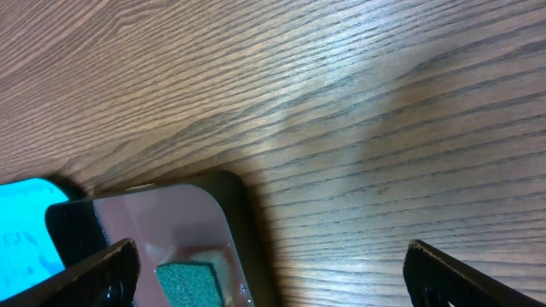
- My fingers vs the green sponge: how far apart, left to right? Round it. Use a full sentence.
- The lateral shift required before the jaws line up with the green sponge is 6 cm to the left.
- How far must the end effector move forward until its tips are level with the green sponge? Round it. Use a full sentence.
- Counting only the direction the gripper points, the green sponge is ahead of the jaw tips by 8 cm.
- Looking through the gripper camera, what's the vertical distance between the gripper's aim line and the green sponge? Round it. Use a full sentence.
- Looking through the wrist camera, the vertical separation between the gripper's forward line and the green sponge is 10 cm down.
